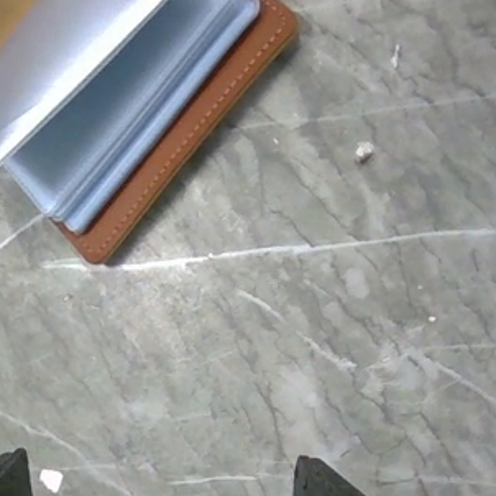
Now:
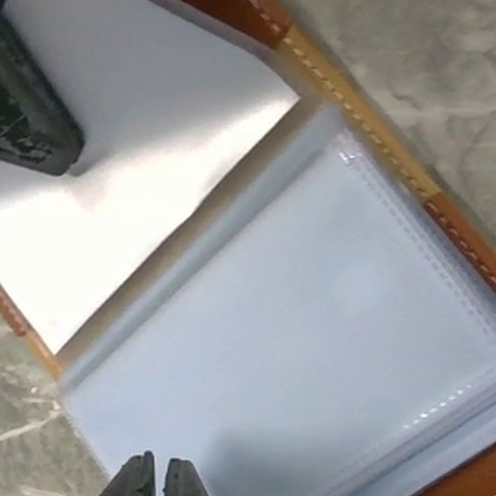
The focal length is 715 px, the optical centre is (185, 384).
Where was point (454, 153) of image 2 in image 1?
out of view
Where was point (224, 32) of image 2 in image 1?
out of view
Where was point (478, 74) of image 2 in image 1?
out of view
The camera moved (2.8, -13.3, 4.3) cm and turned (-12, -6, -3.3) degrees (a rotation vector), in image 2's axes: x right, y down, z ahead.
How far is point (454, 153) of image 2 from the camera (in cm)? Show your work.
In image 1: out of view, so can't triangulate
Depth by eye ≈ 13.6 cm
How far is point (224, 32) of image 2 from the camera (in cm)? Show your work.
In image 1: out of view, so can't triangulate
Depth by eye ≈ 14.9 cm
